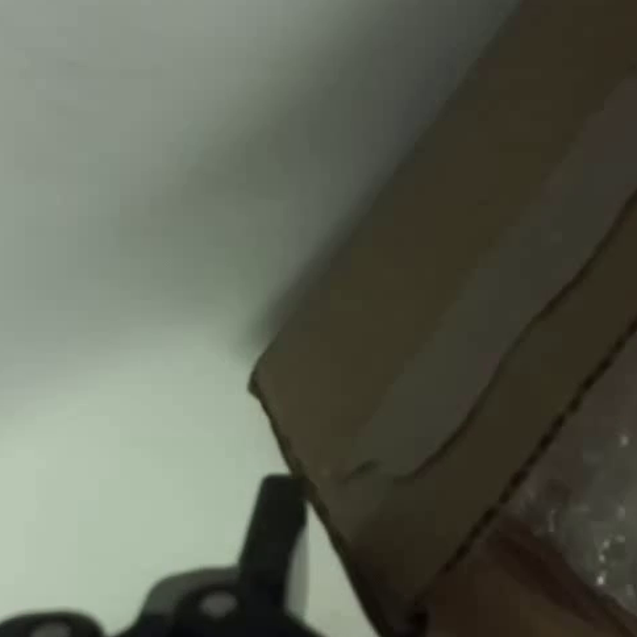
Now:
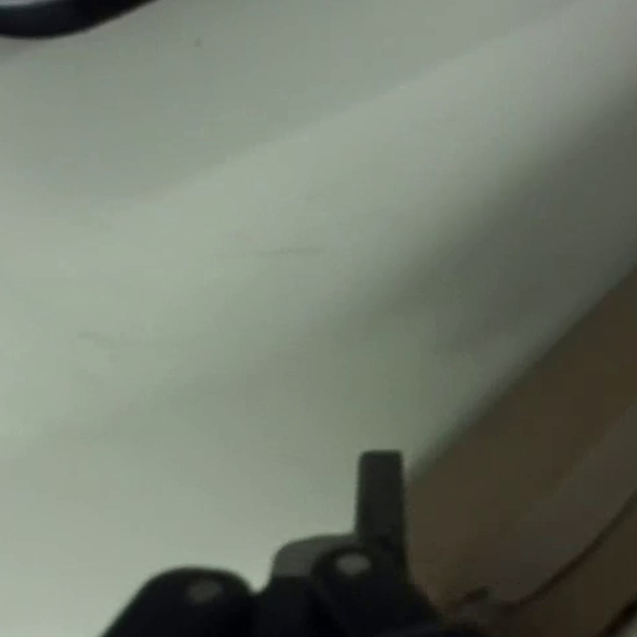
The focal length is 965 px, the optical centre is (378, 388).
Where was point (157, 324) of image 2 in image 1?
[131, 54]
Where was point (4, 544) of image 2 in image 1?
out of view
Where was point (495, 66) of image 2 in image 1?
out of view
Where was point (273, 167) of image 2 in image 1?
out of view
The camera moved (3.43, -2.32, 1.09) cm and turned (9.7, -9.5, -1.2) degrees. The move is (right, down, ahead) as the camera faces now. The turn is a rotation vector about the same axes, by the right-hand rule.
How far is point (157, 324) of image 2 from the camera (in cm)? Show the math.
In image 1: (131, 54)
Lens distortion: small
With the camera's turn undone = (131, 54) rotated by (-9.7, 9.5, 1.2) degrees = (308, 232)
Parallax in x = 308 - 157 = 151 px
Pixels from centre = 308 - 378 = -70 px
Depth = (focal length × move right - pixels from centre × move ahead) / parallax = (965 × 3.43 - (-70) × 1.09) / 151 = (3309.95 - (-76.3)) / 151 = 3386.25 / 151 = 22.4 cm
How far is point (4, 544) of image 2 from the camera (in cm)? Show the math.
In image 1: out of view, so can't triangulate
Estimated depth ≈ 23.0 cm
